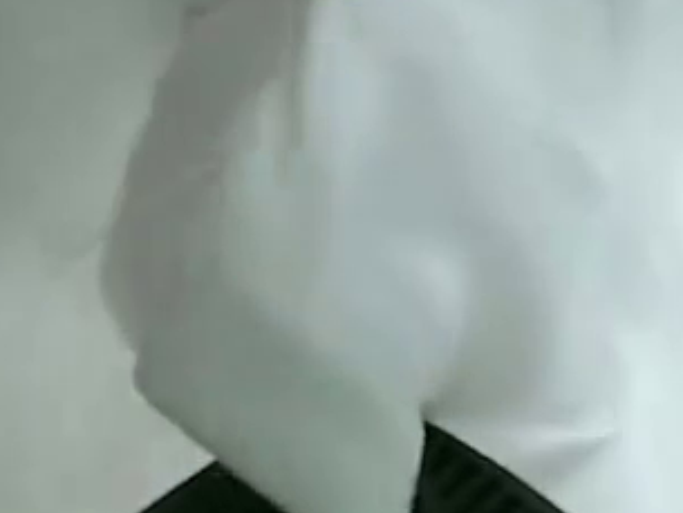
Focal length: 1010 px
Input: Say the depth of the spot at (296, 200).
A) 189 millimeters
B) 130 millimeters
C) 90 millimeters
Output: B
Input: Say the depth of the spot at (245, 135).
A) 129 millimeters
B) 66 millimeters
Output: A
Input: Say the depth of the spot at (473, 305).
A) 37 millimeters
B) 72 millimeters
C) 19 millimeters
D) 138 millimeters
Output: D
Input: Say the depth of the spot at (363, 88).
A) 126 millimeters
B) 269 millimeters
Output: A
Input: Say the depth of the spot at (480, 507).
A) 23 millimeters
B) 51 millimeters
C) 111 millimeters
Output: C
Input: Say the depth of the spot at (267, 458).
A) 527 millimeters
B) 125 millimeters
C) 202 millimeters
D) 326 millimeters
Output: B
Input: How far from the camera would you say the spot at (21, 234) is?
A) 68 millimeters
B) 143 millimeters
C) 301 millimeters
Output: B
